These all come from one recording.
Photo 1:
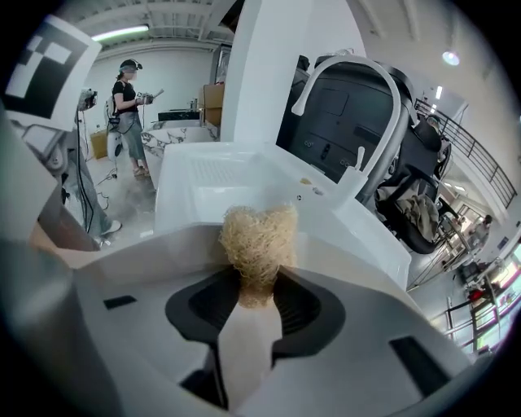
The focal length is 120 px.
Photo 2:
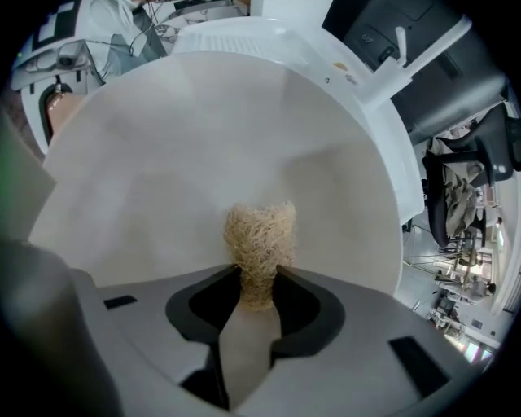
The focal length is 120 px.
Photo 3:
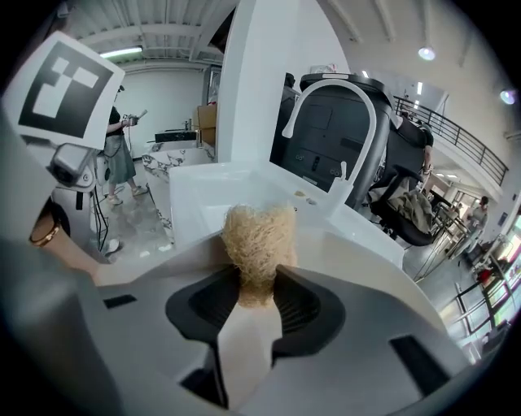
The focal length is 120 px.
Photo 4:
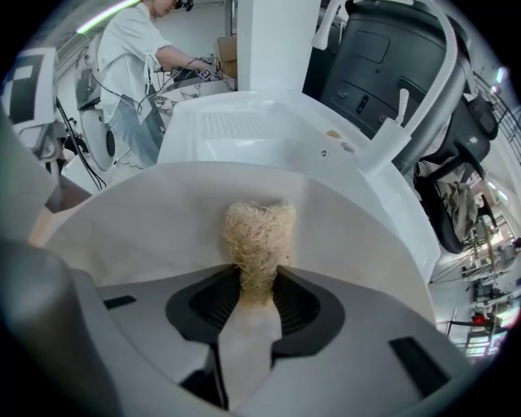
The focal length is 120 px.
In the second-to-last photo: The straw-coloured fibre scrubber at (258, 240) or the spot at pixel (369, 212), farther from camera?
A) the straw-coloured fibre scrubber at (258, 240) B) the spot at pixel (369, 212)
B
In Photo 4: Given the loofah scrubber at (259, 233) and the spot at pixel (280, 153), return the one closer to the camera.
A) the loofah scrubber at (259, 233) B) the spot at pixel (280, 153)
A
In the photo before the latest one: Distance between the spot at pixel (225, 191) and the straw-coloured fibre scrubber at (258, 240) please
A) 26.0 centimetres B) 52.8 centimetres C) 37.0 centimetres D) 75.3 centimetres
C
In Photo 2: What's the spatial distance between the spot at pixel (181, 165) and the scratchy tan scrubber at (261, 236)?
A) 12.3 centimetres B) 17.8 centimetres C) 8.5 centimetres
A
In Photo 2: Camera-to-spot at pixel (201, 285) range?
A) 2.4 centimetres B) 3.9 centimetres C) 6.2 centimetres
C
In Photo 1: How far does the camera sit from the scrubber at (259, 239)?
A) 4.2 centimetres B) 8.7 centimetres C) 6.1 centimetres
B
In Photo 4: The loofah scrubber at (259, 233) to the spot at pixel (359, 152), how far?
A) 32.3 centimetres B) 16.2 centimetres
A
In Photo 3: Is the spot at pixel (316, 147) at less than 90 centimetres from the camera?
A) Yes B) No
A
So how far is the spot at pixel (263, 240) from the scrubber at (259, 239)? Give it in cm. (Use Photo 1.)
0.4 centimetres
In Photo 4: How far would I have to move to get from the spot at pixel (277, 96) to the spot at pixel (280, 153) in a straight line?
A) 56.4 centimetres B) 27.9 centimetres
B
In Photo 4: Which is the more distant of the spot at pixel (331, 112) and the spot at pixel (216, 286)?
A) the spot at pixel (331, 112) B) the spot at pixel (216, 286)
A
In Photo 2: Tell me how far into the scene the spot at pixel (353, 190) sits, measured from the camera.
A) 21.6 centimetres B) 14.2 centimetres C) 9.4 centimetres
B
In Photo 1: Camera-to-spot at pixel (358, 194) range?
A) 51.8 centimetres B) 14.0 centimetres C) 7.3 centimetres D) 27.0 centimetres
A
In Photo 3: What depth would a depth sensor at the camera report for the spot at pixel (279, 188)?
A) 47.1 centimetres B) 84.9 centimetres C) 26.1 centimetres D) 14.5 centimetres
A
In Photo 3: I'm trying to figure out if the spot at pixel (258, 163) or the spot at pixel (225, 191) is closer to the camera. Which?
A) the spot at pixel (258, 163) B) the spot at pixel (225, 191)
B
